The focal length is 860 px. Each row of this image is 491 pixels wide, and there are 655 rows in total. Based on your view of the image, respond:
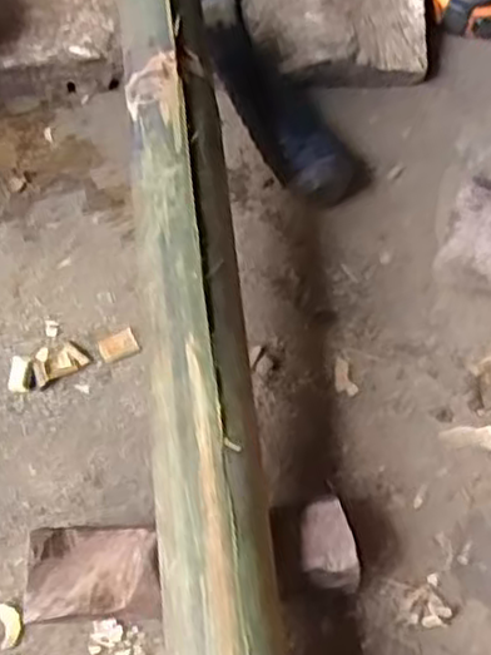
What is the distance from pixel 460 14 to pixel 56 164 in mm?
326

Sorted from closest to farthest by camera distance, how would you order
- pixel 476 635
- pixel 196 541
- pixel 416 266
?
1. pixel 196 541
2. pixel 476 635
3. pixel 416 266

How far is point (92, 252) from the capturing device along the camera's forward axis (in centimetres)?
55.6

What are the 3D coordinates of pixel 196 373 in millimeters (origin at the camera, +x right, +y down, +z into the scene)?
(-25, 22, 423)

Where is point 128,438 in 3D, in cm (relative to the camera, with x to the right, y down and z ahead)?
(-6.8, 6.4, 49.6)

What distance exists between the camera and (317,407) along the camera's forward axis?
0.516m

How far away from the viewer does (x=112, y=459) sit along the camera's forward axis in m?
0.490

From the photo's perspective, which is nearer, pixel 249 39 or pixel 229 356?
pixel 229 356

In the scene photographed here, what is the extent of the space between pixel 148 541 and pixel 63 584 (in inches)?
1.81

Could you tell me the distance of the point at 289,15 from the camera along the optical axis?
62.9 cm

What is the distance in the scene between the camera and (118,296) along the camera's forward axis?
54.4 centimetres

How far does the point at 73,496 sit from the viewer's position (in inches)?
18.90

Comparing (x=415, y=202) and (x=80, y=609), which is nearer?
(x=80, y=609)

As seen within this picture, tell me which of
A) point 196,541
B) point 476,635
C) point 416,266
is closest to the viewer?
point 196,541

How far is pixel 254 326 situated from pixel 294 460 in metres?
0.089

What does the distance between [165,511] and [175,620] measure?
1.90 inches

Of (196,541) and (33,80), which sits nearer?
(196,541)

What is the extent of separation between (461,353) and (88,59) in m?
0.324

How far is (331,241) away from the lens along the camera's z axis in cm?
57.5

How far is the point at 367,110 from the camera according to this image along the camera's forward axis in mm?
632

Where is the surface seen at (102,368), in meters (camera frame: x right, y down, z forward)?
(-0.087, 0.024, 0.518)

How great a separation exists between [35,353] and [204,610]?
19.9 centimetres

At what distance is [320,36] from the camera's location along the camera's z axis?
61.8 cm
